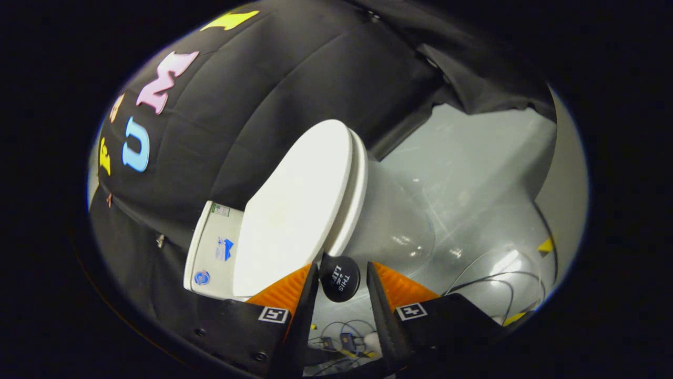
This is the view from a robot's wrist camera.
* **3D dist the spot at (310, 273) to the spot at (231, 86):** 777 millimetres
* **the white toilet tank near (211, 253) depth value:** 365 millimetres
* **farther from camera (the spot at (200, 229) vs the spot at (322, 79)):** the spot at (322, 79)
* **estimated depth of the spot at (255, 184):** 793 millimetres
